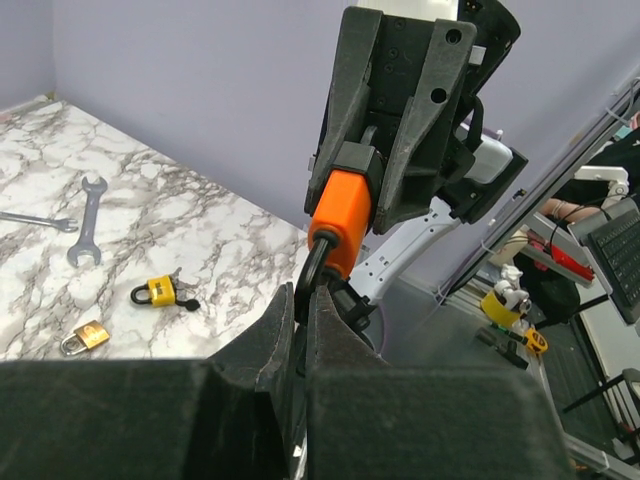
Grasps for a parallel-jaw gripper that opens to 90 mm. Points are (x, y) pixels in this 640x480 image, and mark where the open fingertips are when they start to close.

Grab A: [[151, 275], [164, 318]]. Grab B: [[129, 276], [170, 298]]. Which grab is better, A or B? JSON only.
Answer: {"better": "A", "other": "finger_hits_object"}

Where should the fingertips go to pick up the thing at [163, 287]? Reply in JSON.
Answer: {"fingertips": [[152, 275], [164, 318]]}

